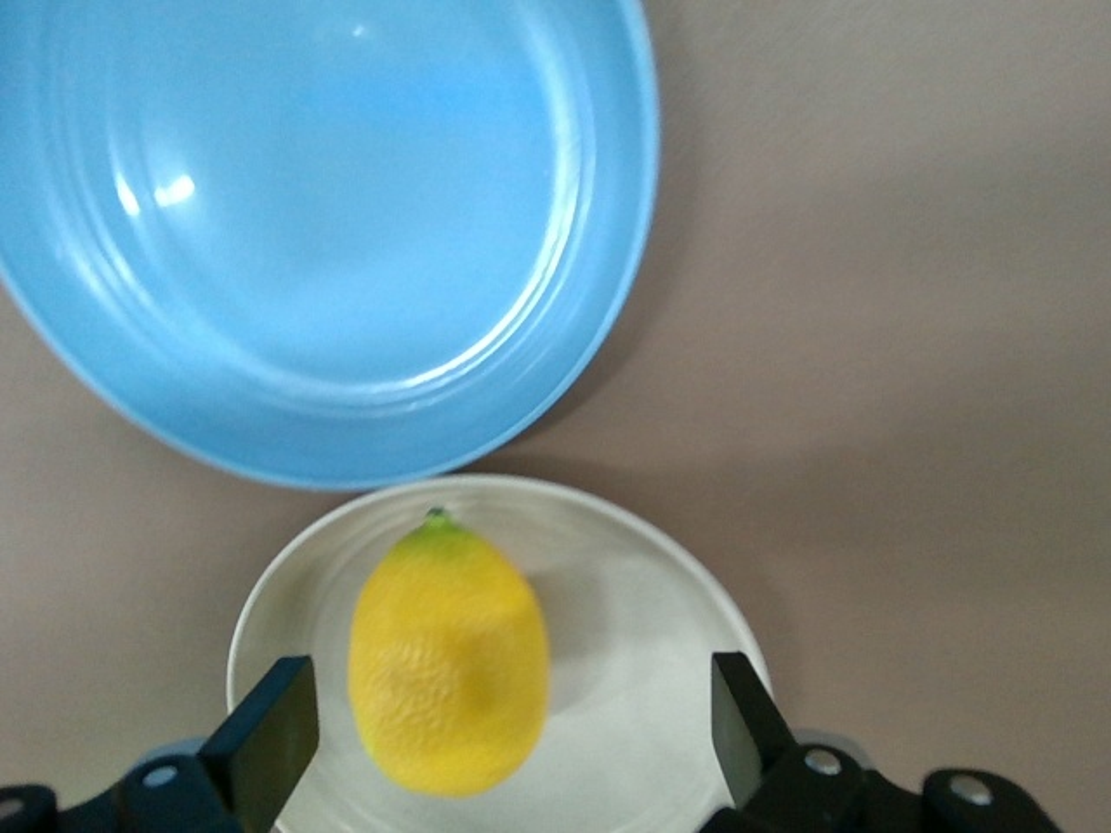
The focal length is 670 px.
To fit around the lemon, the fingers should spread six centimetres.
The lemon appears at a camera distance of twenty centimetres.
The vector from the beige plate located at (653, 589) to the lemon located at (448, 658) has a length of seven centimetres.
The beige plate lies at roughly twenty-three centimetres from the camera.
